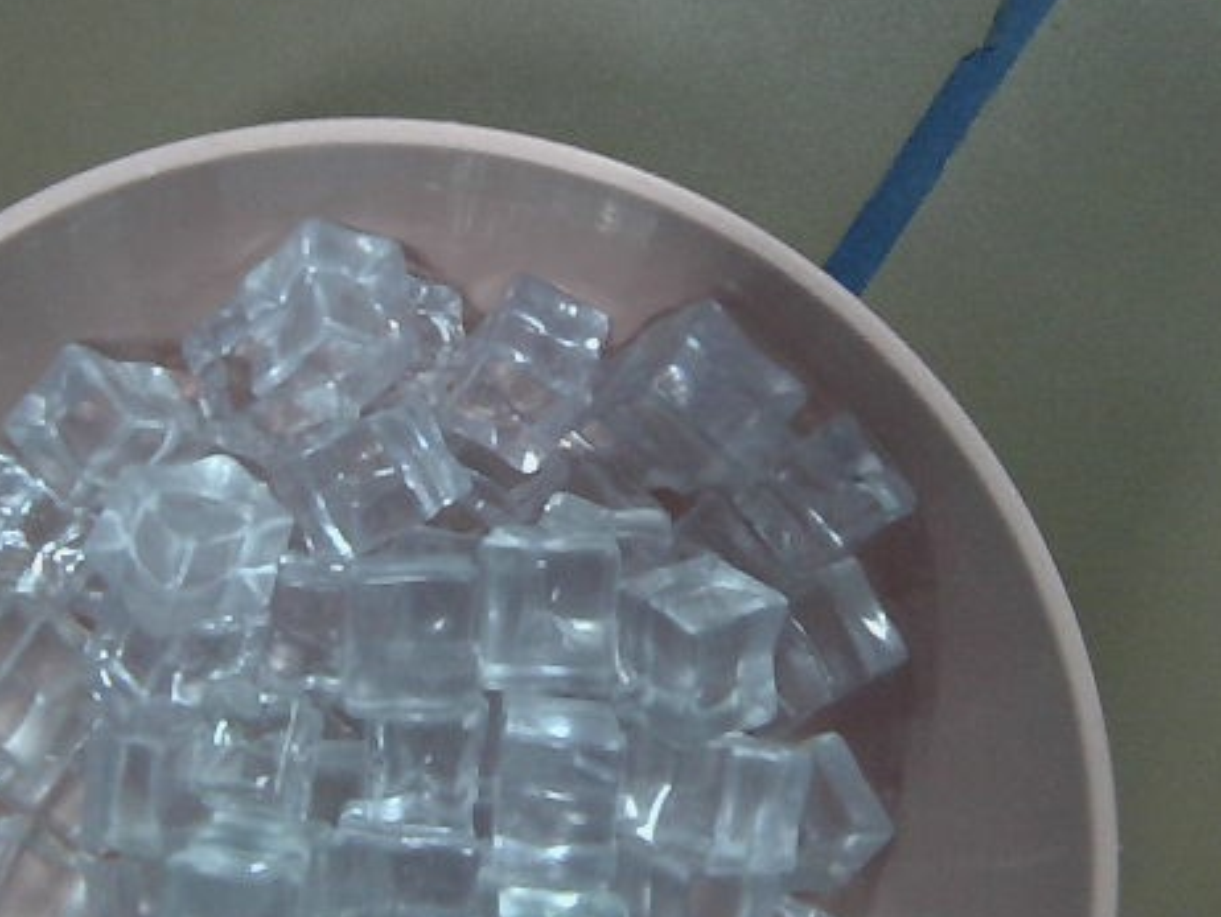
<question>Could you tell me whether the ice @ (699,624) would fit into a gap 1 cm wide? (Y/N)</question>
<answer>N</answer>
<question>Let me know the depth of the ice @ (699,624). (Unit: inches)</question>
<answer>Roughly 7.7 in from the viewpoint.</answer>
